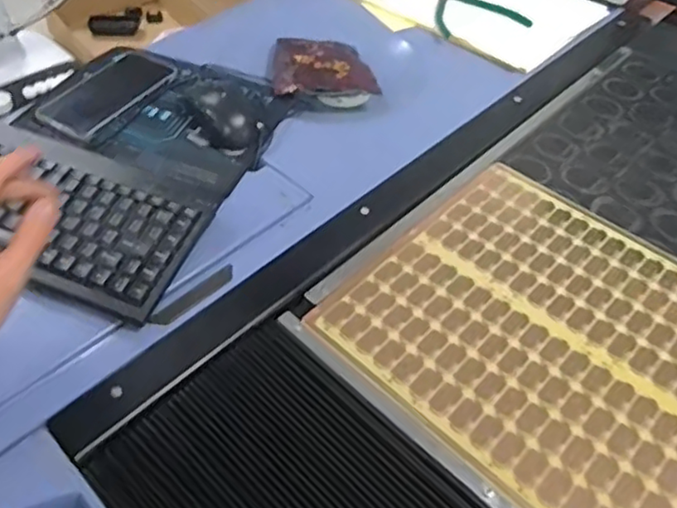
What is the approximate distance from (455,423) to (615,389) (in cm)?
12.6

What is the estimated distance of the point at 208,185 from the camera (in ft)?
2.026

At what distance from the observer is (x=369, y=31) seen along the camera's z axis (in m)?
0.851

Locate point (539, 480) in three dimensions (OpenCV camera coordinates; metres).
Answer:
(0.127, 0.145, 0.474)

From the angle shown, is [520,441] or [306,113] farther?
[306,113]

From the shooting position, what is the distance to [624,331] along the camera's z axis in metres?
0.567

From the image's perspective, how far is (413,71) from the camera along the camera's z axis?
79.2cm

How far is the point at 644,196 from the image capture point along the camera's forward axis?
685 mm

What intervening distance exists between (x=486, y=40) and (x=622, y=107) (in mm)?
177

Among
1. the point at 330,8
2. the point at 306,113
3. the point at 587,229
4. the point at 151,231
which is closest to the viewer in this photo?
the point at 151,231

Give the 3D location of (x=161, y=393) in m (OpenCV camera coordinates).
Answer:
(-0.127, 0.100, 0.468)

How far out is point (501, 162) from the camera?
2.277ft

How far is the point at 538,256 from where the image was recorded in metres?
0.610

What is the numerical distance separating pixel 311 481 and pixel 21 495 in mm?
191

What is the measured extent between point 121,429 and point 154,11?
44.39 inches

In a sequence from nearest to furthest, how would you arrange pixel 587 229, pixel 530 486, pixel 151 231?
pixel 530 486 → pixel 151 231 → pixel 587 229

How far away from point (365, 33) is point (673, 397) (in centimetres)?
54.1

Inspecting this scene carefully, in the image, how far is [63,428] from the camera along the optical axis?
441mm

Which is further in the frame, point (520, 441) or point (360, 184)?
point (360, 184)

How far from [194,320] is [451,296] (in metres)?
0.212

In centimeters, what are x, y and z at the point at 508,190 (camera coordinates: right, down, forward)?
(16.1, -6.4, 66.4)

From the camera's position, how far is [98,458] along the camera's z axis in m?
0.431

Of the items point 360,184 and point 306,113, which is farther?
point 306,113
